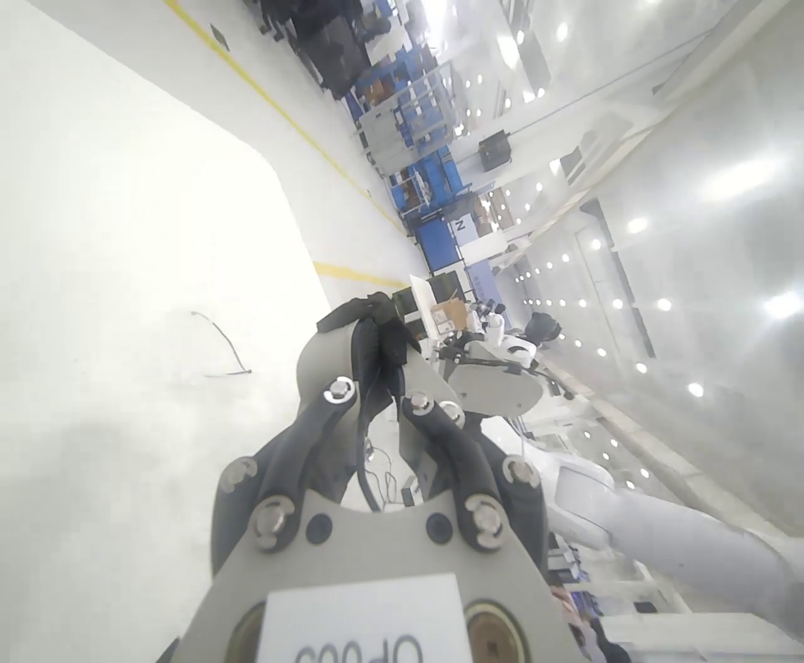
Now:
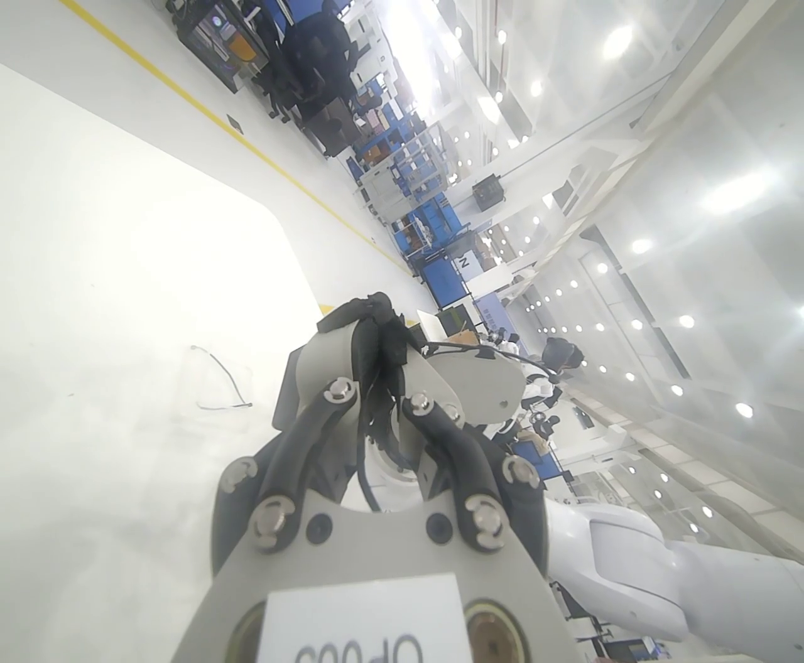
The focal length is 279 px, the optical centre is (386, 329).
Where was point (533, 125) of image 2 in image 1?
[552, 77]
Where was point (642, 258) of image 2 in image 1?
[635, 238]
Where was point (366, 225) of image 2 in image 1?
[362, 174]
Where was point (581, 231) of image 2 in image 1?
[582, 203]
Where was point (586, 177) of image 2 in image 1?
[597, 144]
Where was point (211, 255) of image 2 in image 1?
[204, 210]
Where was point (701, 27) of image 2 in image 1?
out of view
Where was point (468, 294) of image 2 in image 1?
[461, 259]
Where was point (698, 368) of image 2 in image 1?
[664, 349]
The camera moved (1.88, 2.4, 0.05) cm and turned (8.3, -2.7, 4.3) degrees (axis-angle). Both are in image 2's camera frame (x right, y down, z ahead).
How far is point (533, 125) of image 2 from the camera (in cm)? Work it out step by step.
Match in image 1: (552, 77)
Lens distortion: small
With the camera's turn undone = (552, 77) rotated by (-8.3, 2.7, -4.3) degrees = (534, 126)
Parallax in x = 534 - 533 = 1 px, too small to triangulate
Depth by eye ~ 527.7 cm
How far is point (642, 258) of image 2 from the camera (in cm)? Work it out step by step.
Match in image 1: (635, 238)
Lens distortion: small
With the camera's turn undone = (635, 238) rotated by (-8.3, 2.7, -4.3) degrees = (642, 259)
Parallax in y = 259 - 258 = 1 px, too small to triangulate
Depth by eye ~ 466.6 cm
